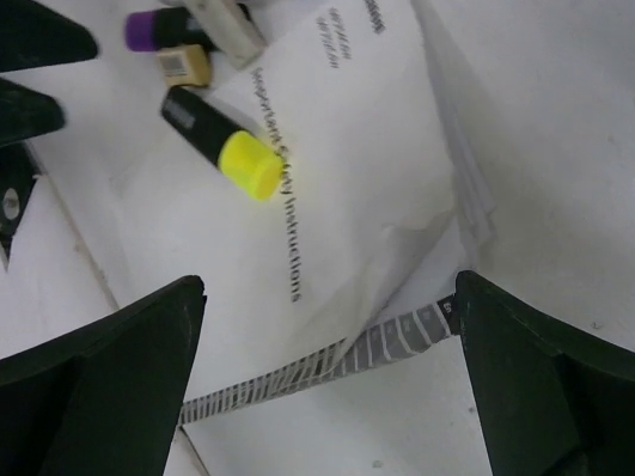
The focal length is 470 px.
Operator: Suppose I mirror this picture across its vertical axis. Would the eraser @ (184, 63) then appear on the left or right?
Robot: right
Operator: From the camera's view, to sweep the eraser away from the gripper, do you sweep to the left?
Robot: yes
